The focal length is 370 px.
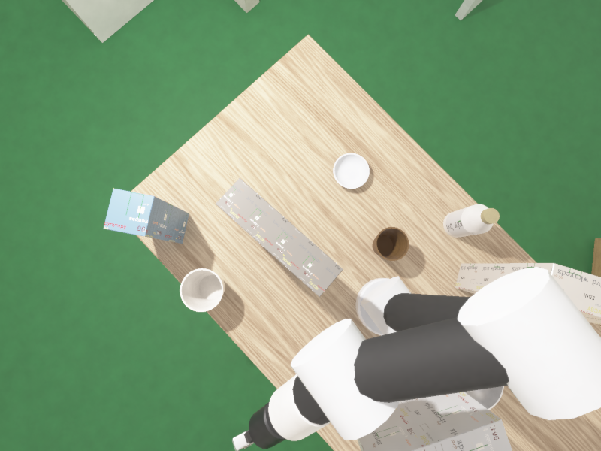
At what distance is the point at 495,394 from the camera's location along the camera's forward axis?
79.3 cm

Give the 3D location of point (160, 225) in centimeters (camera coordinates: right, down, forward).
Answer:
(-25.9, -0.1, 68.8)

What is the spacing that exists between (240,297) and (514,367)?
60.1cm

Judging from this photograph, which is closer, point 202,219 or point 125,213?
point 125,213

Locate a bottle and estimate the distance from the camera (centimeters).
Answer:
(470, 221), 74.4 centimeters

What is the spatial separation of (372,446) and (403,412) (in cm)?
10.5

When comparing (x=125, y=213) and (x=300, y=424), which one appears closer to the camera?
(x=300, y=424)

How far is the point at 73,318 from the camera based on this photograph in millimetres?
1452

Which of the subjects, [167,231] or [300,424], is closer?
[300,424]

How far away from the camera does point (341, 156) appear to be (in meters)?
0.849

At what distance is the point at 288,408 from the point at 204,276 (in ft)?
1.347

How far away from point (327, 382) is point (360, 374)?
0.126 feet

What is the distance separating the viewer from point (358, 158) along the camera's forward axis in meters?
0.857

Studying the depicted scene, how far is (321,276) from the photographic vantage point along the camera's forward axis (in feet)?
1.833

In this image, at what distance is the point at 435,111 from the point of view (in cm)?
157.2

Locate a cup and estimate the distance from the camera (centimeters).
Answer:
[391,243], 85.1 centimeters

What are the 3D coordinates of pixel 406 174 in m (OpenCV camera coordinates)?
(0.249, -0.119, 0.873)

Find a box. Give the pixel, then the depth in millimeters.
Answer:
(279, 237), 563 millimeters

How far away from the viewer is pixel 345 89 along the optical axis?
2.924 feet

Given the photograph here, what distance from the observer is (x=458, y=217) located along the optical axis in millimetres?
784
